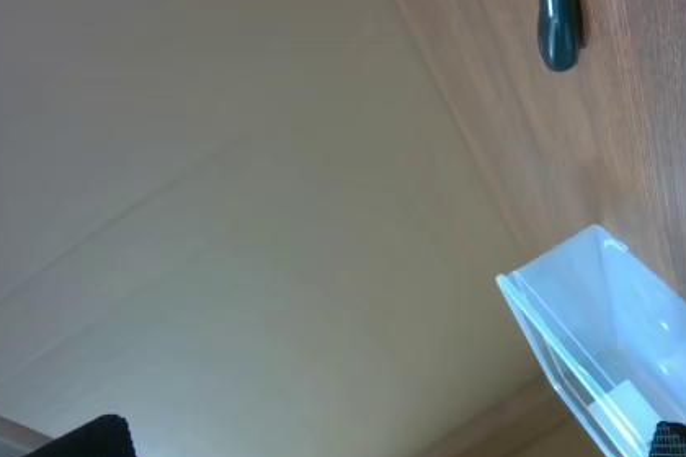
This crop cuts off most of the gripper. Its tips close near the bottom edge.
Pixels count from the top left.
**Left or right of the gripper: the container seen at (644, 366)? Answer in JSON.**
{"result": "right"}

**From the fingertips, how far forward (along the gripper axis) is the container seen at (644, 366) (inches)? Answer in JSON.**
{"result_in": 9.5}

